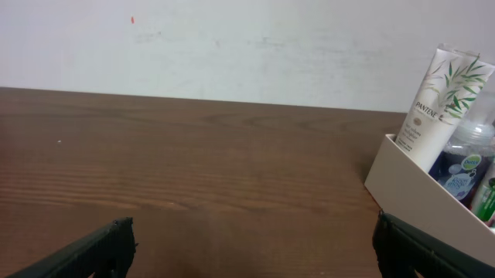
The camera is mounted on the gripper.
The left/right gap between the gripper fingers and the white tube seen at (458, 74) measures 8.5 inches to the right.
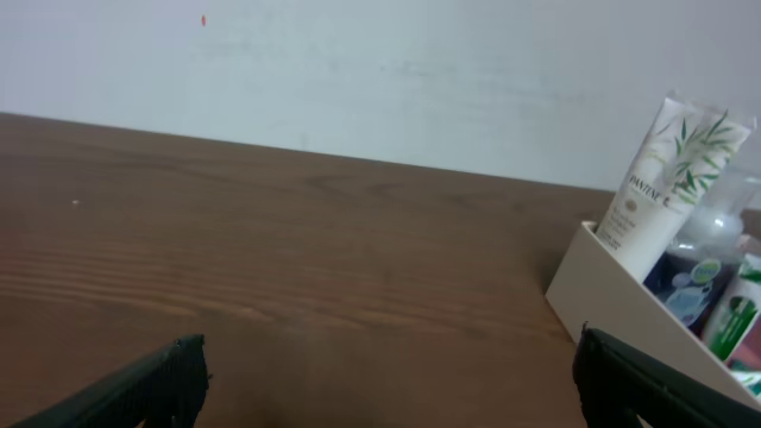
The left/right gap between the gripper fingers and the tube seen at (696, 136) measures 8.5 inches to the right.
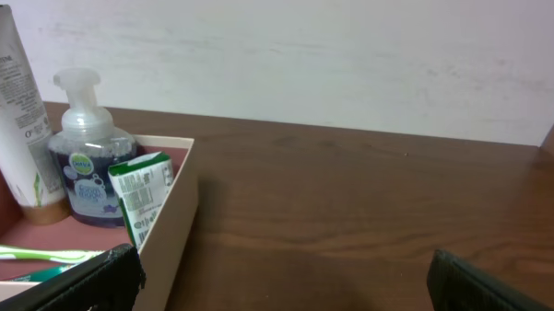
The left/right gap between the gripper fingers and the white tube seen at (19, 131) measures 9.4 inches to the left.
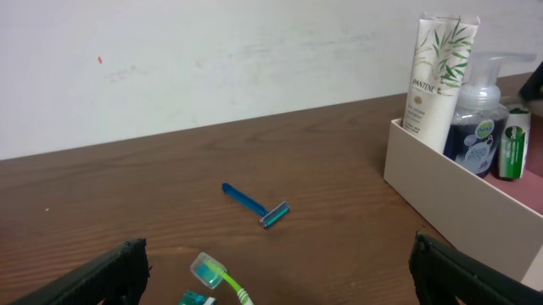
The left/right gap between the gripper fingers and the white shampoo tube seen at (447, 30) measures 6.5 inches to the right.
